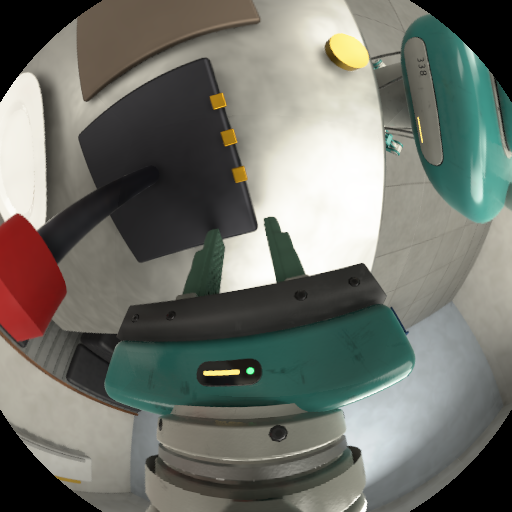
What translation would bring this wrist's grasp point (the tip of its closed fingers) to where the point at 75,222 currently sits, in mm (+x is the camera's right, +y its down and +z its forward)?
(-59, 7, -108)

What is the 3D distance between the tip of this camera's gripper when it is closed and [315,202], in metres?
0.080

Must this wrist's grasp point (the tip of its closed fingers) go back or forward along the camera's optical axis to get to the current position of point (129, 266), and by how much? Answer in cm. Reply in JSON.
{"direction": "forward", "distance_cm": 4.8}

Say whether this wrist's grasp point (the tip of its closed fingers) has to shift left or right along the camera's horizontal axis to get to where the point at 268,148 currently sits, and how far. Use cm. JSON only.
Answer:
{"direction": "right", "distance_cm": 2.1}

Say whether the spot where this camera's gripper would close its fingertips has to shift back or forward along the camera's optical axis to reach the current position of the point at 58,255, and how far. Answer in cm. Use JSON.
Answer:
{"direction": "back", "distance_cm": 11.6}

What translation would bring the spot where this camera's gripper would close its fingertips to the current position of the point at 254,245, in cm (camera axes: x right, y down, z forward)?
(0.9, 0.8, 4.3)

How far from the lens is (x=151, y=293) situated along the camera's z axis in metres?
0.231

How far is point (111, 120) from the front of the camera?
8.3cm

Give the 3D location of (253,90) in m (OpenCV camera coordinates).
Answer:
(-0.002, -0.135, 0.103)

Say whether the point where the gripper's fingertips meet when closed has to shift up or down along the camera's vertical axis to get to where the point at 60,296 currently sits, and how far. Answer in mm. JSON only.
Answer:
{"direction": "down", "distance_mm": 32}

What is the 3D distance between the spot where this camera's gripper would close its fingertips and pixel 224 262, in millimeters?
66

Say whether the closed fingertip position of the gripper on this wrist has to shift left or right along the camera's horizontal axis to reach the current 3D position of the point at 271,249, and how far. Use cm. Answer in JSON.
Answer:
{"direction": "right", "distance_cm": 2.0}

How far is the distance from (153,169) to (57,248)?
0.316 ft

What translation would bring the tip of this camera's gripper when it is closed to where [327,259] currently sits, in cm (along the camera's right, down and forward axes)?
(10.0, 2.4, 6.3)

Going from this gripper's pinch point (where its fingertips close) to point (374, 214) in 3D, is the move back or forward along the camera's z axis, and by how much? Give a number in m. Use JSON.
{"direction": "forward", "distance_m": 0.027}

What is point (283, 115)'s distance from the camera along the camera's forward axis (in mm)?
117

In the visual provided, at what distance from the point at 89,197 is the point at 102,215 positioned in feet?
0.037

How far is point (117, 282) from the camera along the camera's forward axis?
0.215 meters

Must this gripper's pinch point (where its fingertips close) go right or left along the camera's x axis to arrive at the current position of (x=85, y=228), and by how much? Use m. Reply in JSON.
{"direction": "left", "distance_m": 0.060}
